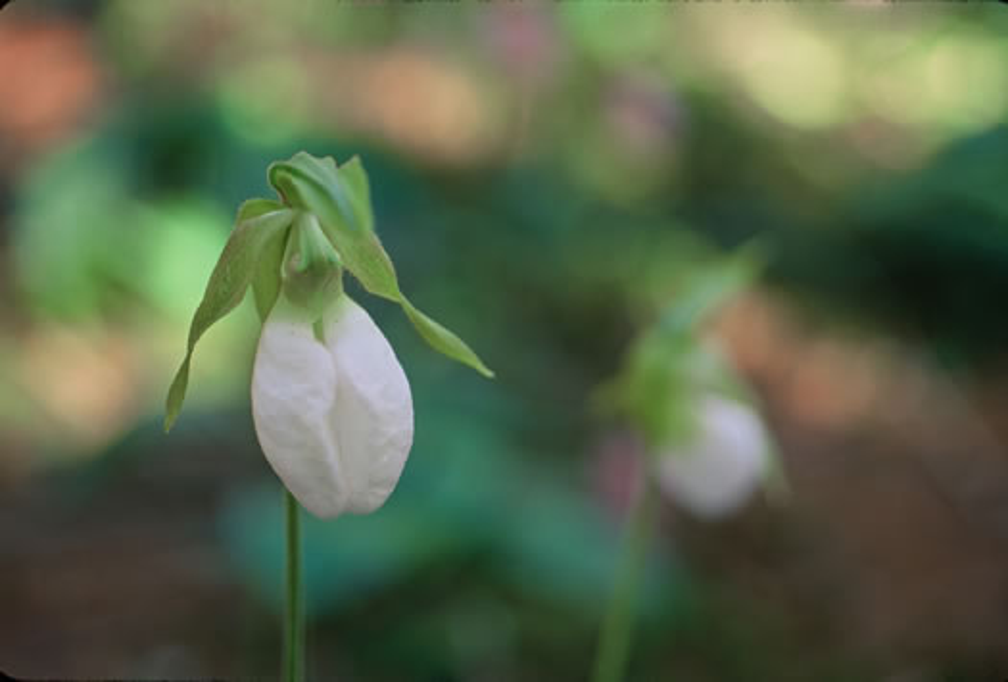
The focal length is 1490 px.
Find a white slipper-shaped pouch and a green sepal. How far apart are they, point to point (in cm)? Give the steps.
White slipper-shaped pouch: pixel (331, 408), depth ≈ 33.3 cm
Green sepal: pixel (229, 283), depth ≈ 32.4 cm
Offset across the image ≈ 3.5 cm
Depth offset = 33.3 - 32.4 = 0.9 cm
Distance = √(offset across the image² + depth offset²) = √(3.5² + 0.9²) = 3.6 cm
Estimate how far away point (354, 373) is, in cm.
33.2
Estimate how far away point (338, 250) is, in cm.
34.7
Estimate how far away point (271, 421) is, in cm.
32.3
